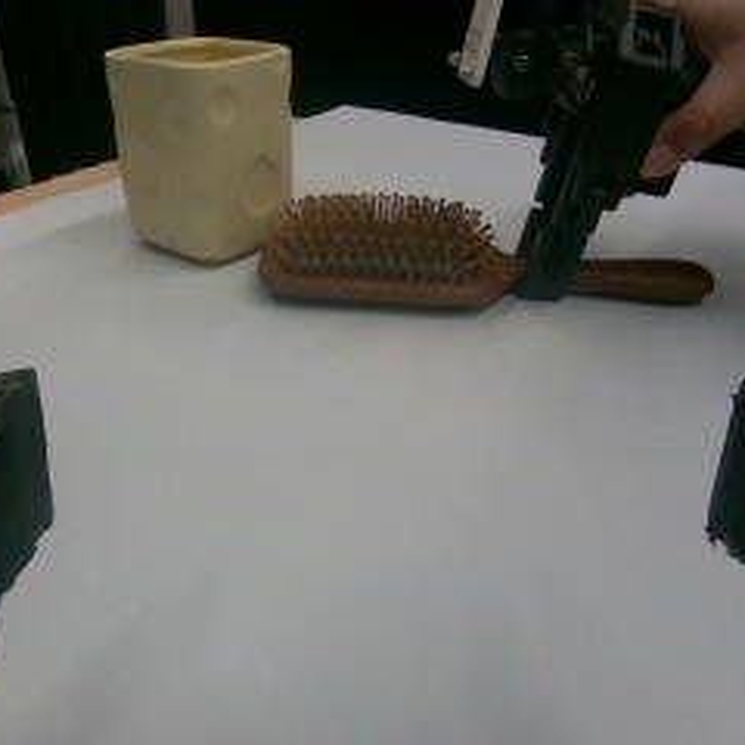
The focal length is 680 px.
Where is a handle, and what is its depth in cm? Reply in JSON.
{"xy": [653, 280], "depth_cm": 35.3}
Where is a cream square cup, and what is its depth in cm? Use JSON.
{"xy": [200, 88], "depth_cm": 33.5}
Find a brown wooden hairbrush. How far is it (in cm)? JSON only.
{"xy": [395, 249], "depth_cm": 34.6}
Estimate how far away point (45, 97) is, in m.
2.142
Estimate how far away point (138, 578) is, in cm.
20.7
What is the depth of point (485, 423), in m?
0.273
